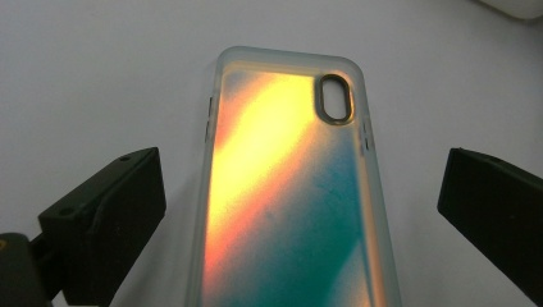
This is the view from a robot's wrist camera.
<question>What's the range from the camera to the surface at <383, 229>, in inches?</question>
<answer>~4.7 inches</answer>
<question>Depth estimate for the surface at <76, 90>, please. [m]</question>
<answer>~0.127 metres</answer>
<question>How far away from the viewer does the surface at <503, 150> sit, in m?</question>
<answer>~0.150 metres</answer>
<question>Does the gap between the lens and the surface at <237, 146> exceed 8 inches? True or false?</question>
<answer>false</answer>
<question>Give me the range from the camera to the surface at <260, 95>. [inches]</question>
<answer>~5.6 inches</answer>
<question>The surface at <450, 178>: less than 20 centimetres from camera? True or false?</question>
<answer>true</answer>
